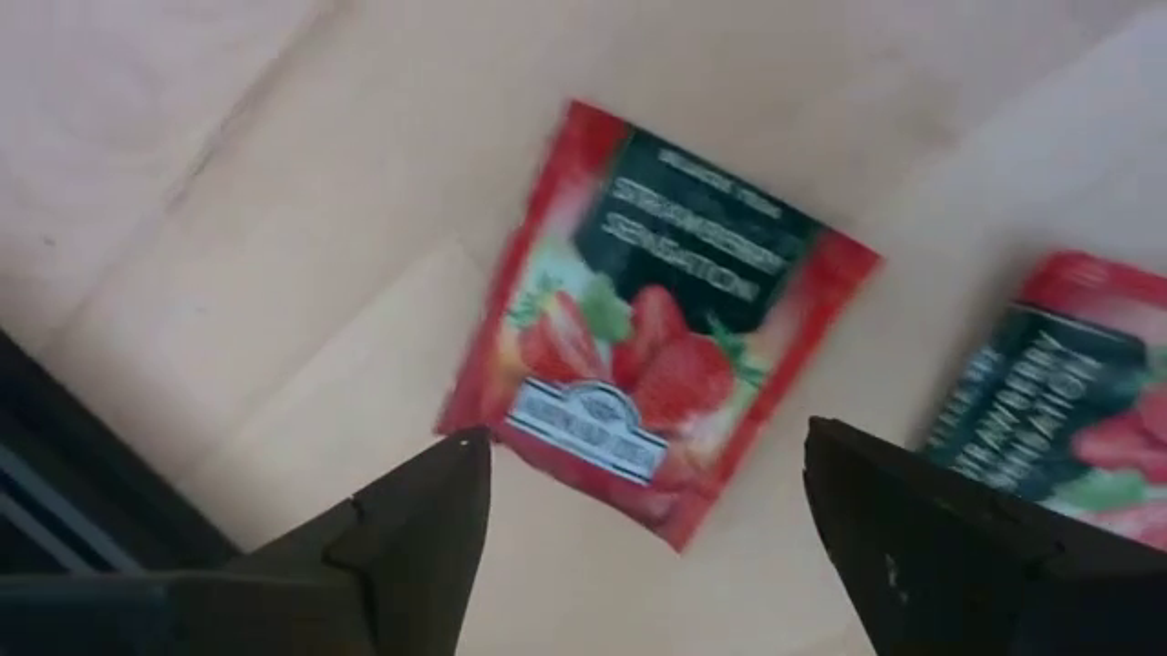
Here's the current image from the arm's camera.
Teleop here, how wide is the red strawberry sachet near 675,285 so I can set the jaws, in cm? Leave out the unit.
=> 6.2
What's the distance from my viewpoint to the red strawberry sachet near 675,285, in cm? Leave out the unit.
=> 11.2
